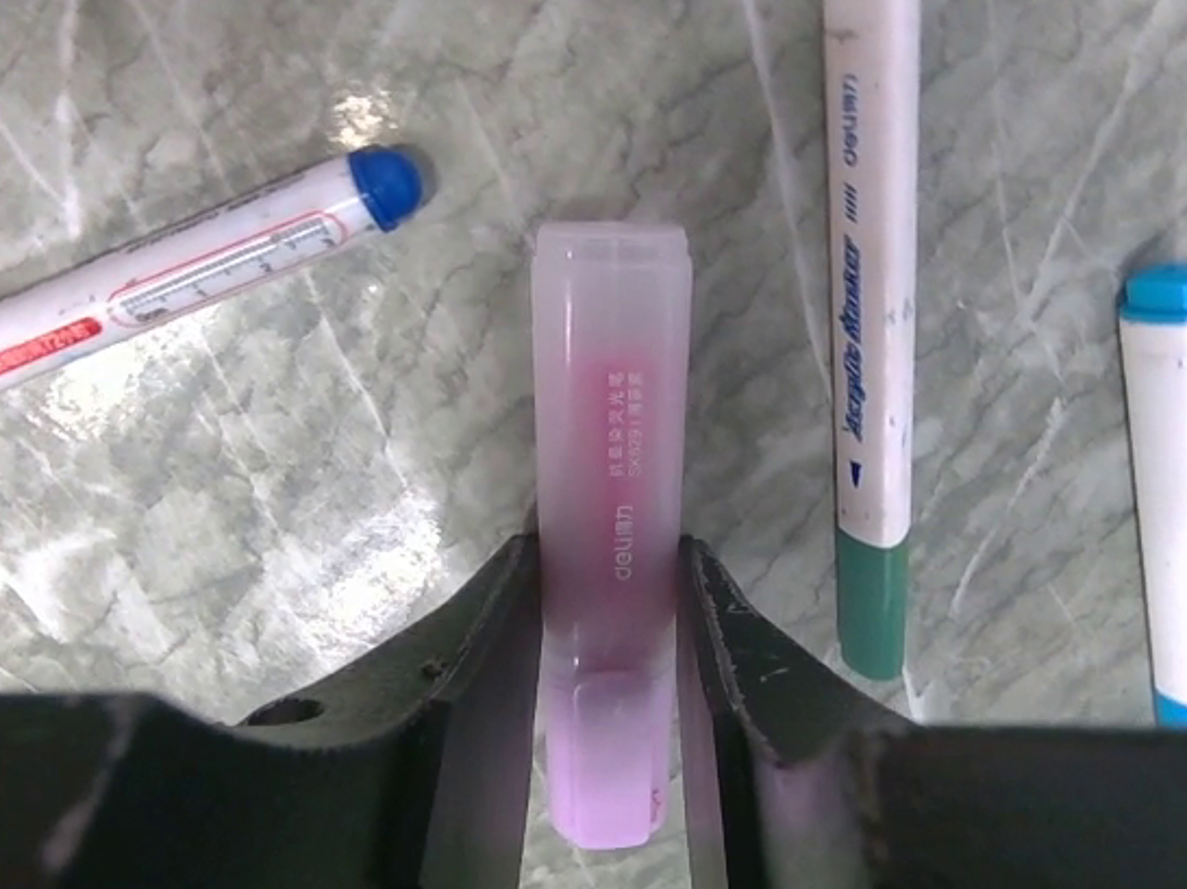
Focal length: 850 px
Compute the depth of the lilac-pink highlighter at (609, 451) in camera coordinates. (in inches)
5.2 inches.
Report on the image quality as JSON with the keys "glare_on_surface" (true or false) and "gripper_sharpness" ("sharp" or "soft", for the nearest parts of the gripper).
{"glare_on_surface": true, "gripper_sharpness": "soft"}
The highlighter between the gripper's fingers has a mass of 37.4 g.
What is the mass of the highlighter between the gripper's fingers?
37.4 g
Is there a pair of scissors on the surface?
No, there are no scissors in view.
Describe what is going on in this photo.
A black two-fingered gripper is positioned around a translucent pink highlighter with a lilac end, above a grey-green marbled surface. A white pen with a blue end lies to the left, and a white acrylic marker with a green end lies to the right. Part of another white marker with blue ends shows at the right edge.
